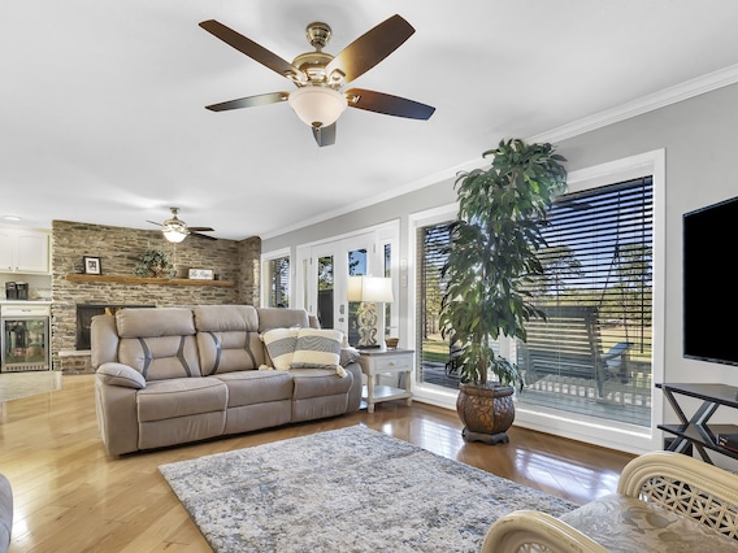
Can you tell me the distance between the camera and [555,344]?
3566 millimetres

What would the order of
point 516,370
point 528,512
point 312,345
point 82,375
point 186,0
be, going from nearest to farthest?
point 528,512
point 186,0
point 516,370
point 312,345
point 82,375

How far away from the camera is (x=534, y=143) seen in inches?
140

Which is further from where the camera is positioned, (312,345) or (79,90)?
(312,345)

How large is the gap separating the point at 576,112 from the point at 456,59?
1.24 m

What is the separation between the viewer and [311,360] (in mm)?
3981

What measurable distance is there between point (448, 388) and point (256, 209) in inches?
144

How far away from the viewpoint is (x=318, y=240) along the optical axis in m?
6.54

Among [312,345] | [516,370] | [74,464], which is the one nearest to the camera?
[74,464]

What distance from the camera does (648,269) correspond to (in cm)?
303

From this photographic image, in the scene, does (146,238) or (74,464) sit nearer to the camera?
(74,464)

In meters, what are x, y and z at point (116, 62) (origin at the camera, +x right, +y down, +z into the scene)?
(-1.45, -1.22, 2.40)

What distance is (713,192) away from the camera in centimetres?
266

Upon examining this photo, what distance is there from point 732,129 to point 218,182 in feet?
14.6

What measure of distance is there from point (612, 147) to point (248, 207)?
176 inches

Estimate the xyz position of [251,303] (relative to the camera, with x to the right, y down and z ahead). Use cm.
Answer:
(-232, 52, 834)

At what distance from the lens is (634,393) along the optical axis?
3098 mm

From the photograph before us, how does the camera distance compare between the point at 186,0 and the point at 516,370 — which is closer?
the point at 186,0

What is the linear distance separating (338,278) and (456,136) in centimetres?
311

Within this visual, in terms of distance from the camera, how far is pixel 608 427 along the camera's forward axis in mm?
3178

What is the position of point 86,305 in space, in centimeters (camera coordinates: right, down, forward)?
(-472, 49, 699)

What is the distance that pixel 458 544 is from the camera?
1.86m

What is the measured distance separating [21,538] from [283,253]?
5.84 meters
